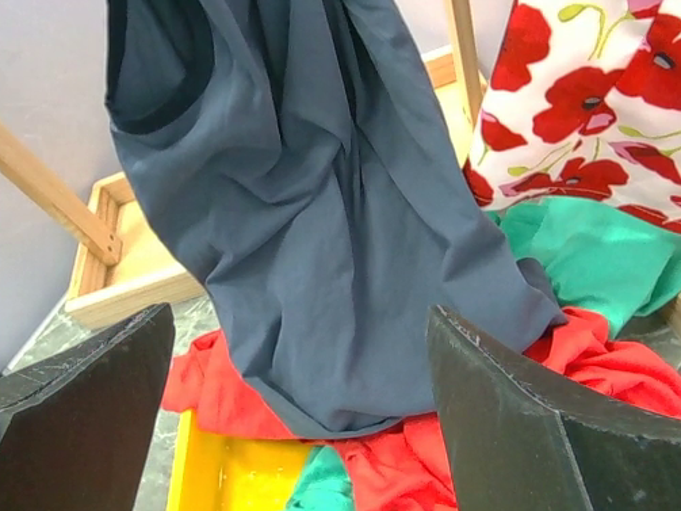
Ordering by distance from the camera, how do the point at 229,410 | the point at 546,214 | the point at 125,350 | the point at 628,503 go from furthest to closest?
the point at 546,214, the point at 229,410, the point at 125,350, the point at 628,503

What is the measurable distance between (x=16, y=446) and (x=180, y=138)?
0.354 meters

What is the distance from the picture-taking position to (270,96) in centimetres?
39.0

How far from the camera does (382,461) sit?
39.7 cm

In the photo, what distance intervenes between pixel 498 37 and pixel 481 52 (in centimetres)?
3.3

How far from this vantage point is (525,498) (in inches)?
3.16

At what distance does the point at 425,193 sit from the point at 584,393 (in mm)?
332

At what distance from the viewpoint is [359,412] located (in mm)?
383

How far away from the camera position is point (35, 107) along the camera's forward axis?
687 millimetres

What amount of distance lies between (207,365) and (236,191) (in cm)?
17.1

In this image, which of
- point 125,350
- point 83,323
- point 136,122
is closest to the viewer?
point 125,350

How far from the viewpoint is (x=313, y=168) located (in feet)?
1.471

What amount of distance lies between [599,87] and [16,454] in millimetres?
319

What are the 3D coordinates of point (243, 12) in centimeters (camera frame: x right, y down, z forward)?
(-6.9, -17.2, 37.1)

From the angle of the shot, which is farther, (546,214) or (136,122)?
(546,214)

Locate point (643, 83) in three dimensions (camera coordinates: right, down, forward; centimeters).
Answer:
(16.1, -9.1, 28.8)

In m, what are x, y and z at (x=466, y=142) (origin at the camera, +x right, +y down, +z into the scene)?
(0.153, -0.137, 0.654)

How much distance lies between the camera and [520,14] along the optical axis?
0.902ft

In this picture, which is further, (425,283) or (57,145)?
(57,145)

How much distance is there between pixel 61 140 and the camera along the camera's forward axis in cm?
72.5

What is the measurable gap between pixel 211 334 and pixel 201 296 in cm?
13.5

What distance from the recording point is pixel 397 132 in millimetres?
428

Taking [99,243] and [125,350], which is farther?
[99,243]
